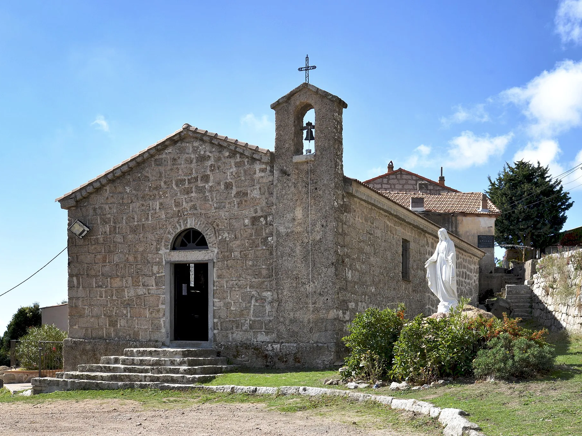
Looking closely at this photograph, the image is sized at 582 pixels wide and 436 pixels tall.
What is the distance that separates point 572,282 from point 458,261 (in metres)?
4.51

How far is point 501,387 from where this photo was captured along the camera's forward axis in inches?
334

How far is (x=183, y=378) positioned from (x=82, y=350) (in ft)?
14.6

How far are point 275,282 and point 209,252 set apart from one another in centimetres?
182

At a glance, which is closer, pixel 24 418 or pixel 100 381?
pixel 24 418

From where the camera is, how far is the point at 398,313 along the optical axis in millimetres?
10847

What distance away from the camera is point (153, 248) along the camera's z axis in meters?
14.5

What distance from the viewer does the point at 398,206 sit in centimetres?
1638

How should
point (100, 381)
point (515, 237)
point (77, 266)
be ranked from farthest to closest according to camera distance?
1. point (515, 237)
2. point (77, 266)
3. point (100, 381)

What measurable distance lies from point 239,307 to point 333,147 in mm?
4045

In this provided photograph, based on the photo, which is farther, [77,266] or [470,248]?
[470,248]

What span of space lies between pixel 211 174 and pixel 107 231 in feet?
10.8

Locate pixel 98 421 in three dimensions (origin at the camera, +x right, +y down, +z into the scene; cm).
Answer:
(-291, 308, 926)

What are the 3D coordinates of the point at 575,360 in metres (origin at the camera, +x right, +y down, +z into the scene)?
(5.34, 2.67, 11.37)

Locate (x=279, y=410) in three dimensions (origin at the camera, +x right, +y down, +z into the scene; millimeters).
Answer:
(-176, 2873, 9065)

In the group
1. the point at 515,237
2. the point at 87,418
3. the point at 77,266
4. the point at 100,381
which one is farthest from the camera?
the point at 515,237

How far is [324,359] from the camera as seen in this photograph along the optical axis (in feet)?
40.4

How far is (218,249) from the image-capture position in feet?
45.0

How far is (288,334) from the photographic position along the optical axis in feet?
41.8

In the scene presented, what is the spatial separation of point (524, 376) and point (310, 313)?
4.74 metres

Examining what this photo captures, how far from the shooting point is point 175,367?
1228 centimetres

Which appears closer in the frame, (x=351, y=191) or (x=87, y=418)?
(x=87, y=418)

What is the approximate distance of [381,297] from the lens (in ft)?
50.4
